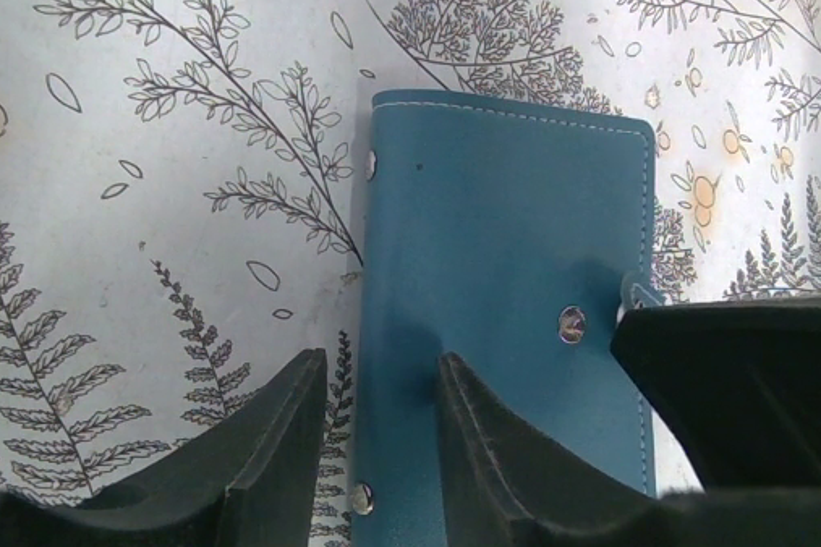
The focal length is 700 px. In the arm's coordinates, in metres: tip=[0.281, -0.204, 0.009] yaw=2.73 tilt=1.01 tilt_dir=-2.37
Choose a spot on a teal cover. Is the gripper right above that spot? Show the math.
Teal cover: at (509, 235)
Where the gripper would land: (380, 366)
Offset right in the picture ≈ 0.029 m
Offset up in the picture ≈ 0.029 m
Picture right, in the arm's axes = (cos(yaw), sin(yaw)) = (cos(2.73), sin(2.73)) = (-0.916, 0.400)
Picture up, in the arm's axes = (-sin(yaw), cos(yaw)) = (-0.400, -0.916)
Move = offset right × picture right + offset up × picture up = 0.029 × (-0.916, 0.400) + 0.029 × (-0.400, -0.916) = (-0.038, -0.015) m
New position = tip + move = (0.281, -0.204) + (-0.038, -0.015) = (0.243, -0.219) m
Distance to move = √((-0.038)² + (-0.015)²) = 0.041 m
Lined up (within 0.02 m)? 0.041 ≥ 0.02, so no
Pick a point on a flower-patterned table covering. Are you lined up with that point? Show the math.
Flower-patterned table covering: at (41, 76)
Where the gripper would land: (380, 366)
Offset right in the picture ≈ -0.066 m
Offset up in the picture ≈ 0.055 m
Picture right, in the arm's axes = (cos(yaw), sin(yaw)) = (cos(2.73), sin(2.73)) = (-0.916, 0.400)
Picture up, in the arm's axes = (-sin(yaw), cos(yaw)) = (-0.400, -0.916)
Move = offset right × picture right + offset up × picture up = -0.066 × (-0.916, 0.400) + 0.055 × (-0.400, -0.916) = (0.038, -0.077) m
New position = tip + move = (0.281, -0.204) + (0.038, -0.077) = (0.319, -0.281) m
Distance to move = √(0.038² + (-0.077)²) = 0.086 m
Lined up (within 0.02 m)? 0.086 ≥ 0.02, so no
